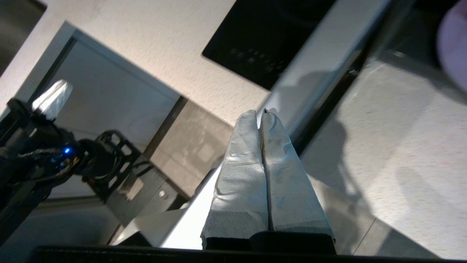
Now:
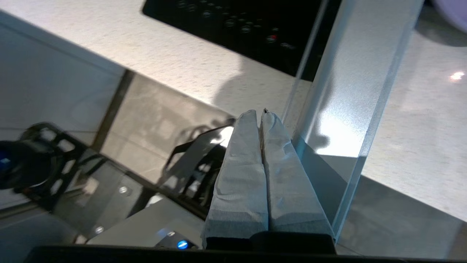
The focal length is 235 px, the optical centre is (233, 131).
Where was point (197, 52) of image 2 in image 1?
[239, 89]
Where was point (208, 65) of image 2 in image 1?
[246, 100]
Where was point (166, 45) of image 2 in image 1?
[216, 81]
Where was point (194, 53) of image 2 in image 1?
[237, 89]
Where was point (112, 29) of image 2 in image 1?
[178, 65]
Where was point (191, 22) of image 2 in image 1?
[238, 66]
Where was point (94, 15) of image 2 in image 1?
[167, 54]
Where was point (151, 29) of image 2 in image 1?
[206, 68]
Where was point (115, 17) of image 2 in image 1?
[182, 57]
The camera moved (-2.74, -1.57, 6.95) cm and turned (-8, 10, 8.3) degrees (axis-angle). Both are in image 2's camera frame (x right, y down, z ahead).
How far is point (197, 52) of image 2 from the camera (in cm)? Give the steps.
Same point in image 1: (239, 89)
Lens distortion: small
Without the rotation = (239, 89) rotated by (8, -10, -8.3) degrees = (188, 56)
Parallax in x = 188 - 197 = -9 px, too small to triangulate
Depth ≈ 40.5 cm
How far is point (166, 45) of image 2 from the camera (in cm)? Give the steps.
Same point in image 1: (216, 81)
Lens distortion: small
Without the rotation = (216, 81) rotated by (8, -10, -8.3) degrees = (162, 50)
Parallax in y = 50 - 45 = 5 px, too small to triangulate
Depth ≈ 41.1 cm
